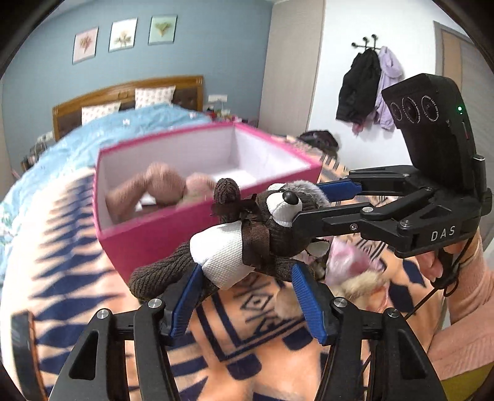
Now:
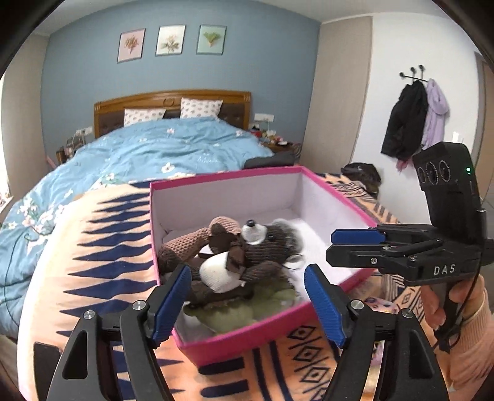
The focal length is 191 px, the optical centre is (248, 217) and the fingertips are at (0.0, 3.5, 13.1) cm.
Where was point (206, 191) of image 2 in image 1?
[147, 152]
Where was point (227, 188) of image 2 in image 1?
[165, 147]
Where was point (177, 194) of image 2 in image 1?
[122, 158]
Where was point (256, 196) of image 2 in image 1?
[194, 152]
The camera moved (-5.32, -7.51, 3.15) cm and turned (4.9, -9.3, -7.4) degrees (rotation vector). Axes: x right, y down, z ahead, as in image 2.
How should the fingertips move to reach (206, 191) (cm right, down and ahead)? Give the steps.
Match in image 1: (147, 152)
Lens distortion: too large to triangulate
Estimated depth ≈ 33.1 cm
Right of the camera ≈ -7.5 cm
Down from the camera ≈ -4.8 cm
Offset = (right, down, depth) - fingertips = (-7.5, -4.8, 33.1) - (0.0, 3.5, 13.1) = (-7.5, -8.3, 20.0) cm
Between the fingers? no
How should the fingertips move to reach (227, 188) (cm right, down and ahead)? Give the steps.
Match in image 1: (165, 147)
Lens distortion: too large to triangulate
Estimated depth ≈ 34.6 cm
Right of the camera ≈ -3.9 cm
Down from the camera ≈ -5.4 cm
Offset = (right, down, depth) - fingertips = (-3.9, -5.4, 34.6) - (0.0, 3.5, 13.1) = (-3.9, -8.9, 21.5) cm
Between the fingers? no
